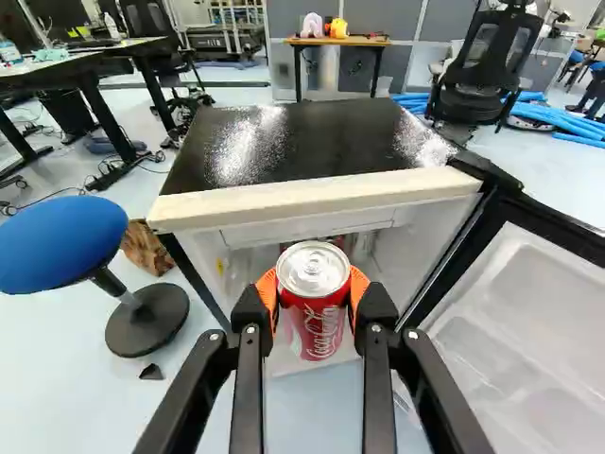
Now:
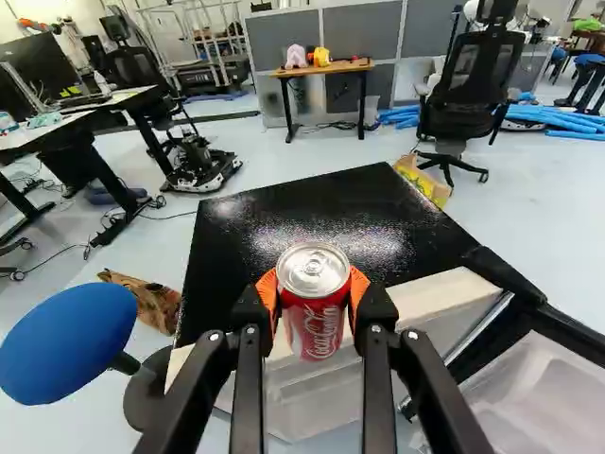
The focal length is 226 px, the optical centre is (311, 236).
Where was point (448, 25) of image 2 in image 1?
[471, 8]
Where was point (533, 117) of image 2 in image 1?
[542, 117]
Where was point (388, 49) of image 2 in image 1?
[406, 31]
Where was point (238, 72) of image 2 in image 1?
[252, 41]
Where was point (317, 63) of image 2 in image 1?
[333, 35]
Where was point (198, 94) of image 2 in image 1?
[209, 59]
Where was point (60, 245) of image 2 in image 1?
[55, 187]
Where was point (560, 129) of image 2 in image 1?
[566, 132]
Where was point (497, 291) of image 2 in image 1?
[477, 183]
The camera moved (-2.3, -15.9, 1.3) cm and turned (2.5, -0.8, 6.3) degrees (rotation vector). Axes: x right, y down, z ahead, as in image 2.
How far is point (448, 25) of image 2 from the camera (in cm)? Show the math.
In image 1: (471, 8)
Lens distortion: too large to triangulate
Estimated depth ≈ 234.2 cm
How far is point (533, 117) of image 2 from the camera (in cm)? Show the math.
In image 1: (542, 117)
Lens distortion: too large to triangulate
Estimated depth ≈ 239.0 cm
